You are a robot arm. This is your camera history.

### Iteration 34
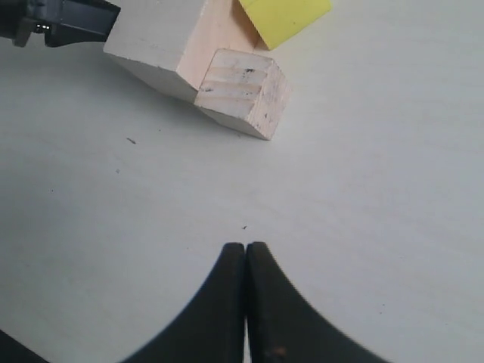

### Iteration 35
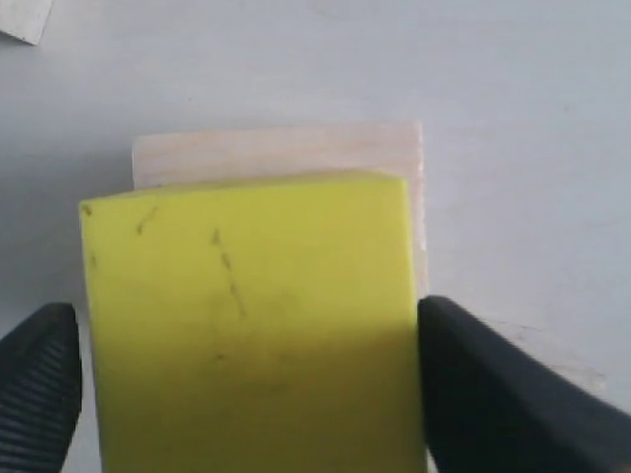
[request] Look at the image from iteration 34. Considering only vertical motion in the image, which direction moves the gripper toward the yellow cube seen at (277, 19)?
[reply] up
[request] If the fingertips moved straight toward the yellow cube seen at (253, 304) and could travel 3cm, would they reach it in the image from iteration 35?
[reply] yep
